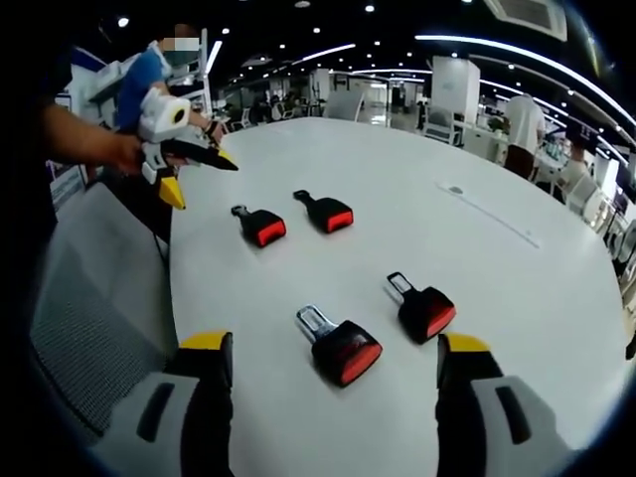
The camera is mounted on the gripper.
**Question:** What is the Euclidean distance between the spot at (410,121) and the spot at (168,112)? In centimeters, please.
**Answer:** Around 598.6 cm, point to point.

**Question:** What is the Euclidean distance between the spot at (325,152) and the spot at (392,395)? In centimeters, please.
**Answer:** Around 69.0 cm, point to point.

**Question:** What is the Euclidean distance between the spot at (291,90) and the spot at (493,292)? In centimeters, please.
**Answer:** Around 719.6 cm, point to point.

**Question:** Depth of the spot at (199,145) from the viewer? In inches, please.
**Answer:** Approximately 10.3 in.

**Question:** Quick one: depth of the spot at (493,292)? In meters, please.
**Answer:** It's 0.214 m away.

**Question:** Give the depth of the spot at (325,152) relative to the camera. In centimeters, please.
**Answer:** It's 67.0 cm away.

